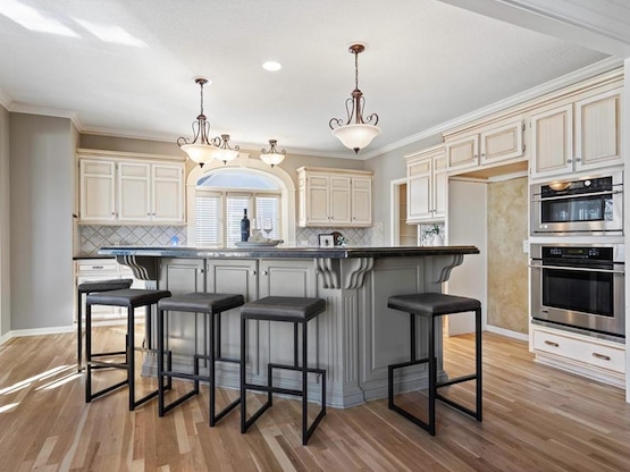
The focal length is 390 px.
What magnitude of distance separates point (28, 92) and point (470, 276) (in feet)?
18.0

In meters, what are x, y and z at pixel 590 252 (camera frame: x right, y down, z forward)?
(2.26, 0.13, 3.25)

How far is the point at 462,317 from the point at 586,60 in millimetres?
2939

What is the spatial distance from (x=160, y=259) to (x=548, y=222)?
11.3 ft

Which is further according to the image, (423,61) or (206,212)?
(206,212)

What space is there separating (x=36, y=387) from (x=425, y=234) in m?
4.92

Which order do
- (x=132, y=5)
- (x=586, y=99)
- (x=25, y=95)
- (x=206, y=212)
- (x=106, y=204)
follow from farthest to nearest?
(x=206, y=212)
(x=106, y=204)
(x=25, y=95)
(x=586, y=99)
(x=132, y=5)

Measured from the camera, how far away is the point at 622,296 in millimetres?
3048

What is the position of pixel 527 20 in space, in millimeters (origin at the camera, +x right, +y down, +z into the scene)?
(1226, -1244, 2276)

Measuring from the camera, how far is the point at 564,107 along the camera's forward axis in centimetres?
345

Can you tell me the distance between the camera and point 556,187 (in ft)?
11.5

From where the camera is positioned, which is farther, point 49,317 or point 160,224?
point 160,224

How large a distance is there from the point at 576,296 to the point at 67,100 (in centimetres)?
556

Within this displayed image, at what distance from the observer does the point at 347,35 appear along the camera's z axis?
299cm

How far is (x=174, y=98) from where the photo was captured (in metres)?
4.32

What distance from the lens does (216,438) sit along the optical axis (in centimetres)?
224

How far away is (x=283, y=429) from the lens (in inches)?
92.6

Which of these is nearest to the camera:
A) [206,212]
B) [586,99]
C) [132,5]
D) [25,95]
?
[132,5]

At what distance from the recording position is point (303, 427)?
2189 mm

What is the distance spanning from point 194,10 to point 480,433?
327cm

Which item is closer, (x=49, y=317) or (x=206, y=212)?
(x=49, y=317)

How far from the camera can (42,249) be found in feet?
15.3

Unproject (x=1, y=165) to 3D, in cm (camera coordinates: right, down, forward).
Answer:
(-352, -80, 429)
